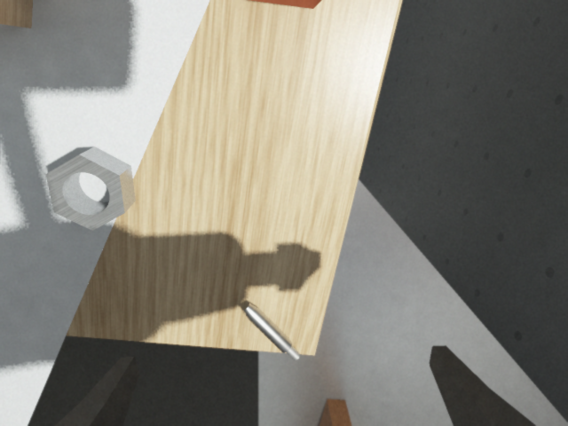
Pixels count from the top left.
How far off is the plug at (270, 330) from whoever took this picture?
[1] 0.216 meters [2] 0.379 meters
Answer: [1]
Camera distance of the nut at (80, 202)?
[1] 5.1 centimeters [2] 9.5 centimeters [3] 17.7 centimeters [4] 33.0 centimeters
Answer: [3]
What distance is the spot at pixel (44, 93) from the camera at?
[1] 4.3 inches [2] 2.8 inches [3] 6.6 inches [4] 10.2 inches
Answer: [3]
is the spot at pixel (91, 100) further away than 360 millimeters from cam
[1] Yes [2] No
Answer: [2]
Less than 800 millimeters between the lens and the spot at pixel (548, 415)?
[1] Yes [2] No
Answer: [2]
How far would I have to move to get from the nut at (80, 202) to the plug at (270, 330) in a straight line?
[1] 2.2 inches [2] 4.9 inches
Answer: [2]
